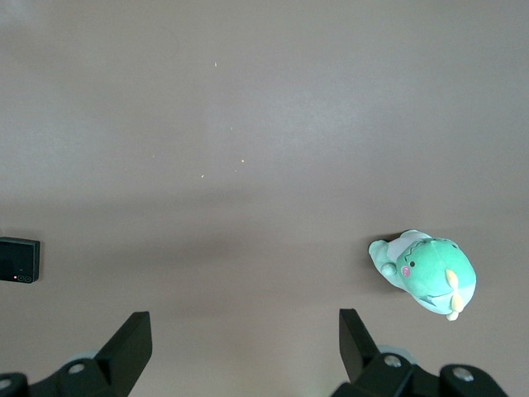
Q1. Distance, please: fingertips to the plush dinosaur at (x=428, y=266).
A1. Measured at the fingertips, my distance to the plush dinosaur at (x=428, y=266) is 37.4 centimetres.

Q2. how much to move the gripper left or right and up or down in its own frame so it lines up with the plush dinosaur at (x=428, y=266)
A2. To center the plush dinosaur at (x=428, y=266) on the tool axis, the gripper moves 24.2 centimetres to the right and 6.8 centimetres down.

